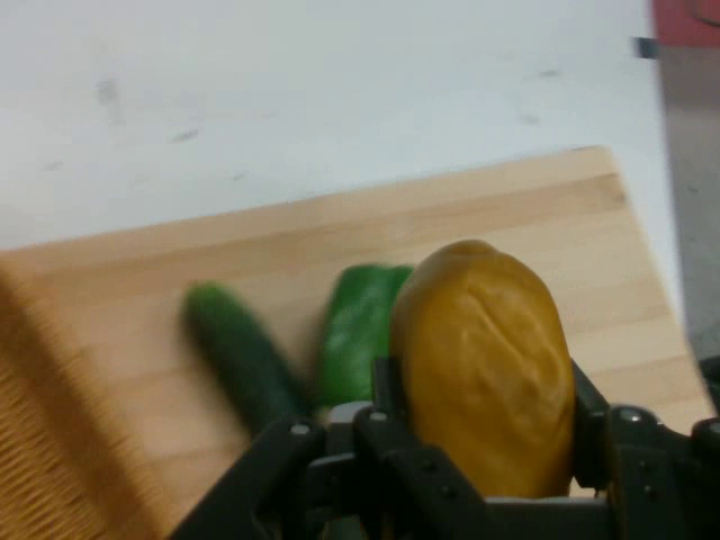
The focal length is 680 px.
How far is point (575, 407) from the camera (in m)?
0.154
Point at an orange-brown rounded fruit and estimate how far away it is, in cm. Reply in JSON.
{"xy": [485, 366], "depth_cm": 15.0}
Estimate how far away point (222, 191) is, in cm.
43.1
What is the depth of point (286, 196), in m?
0.432
